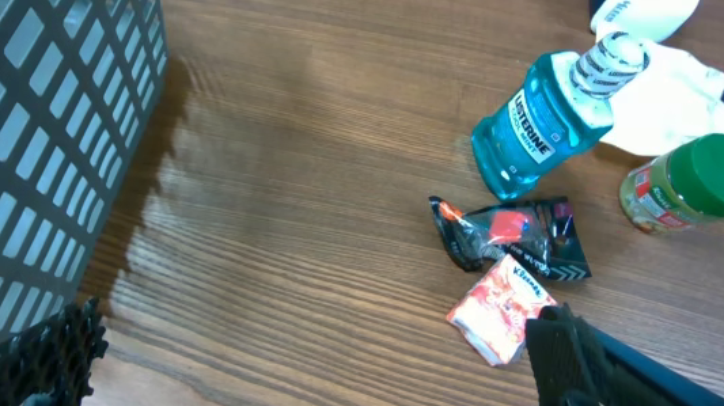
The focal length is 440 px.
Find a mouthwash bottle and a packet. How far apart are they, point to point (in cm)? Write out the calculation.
Mouthwash bottle: pixel (552, 121), depth ≈ 31.7 cm
Packet: pixel (507, 298), depth ≈ 34.6 cm
Gap in the image plane ≈ 13.7 cm
Depth gap = 34.6 − 31.7 = 2.9 cm
Total distance = √(gap in the image plane² + depth gap²) = √(13.7² + 2.9²) = 14.0 cm
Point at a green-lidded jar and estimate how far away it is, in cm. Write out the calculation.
Location: (685, 192)
Edge pixels: (676, 150), (698, 223)
Apparent size = √((698 − 676)² + (223 − 150)²) = 76 px
True size ≈ 6.2 cm
Depth = focal length × true size ÷ apparent size = 440 × 6.2 ÷ 76 = 35.9 cm
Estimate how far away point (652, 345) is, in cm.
37.2
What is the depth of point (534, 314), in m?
0.343
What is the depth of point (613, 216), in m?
0.417
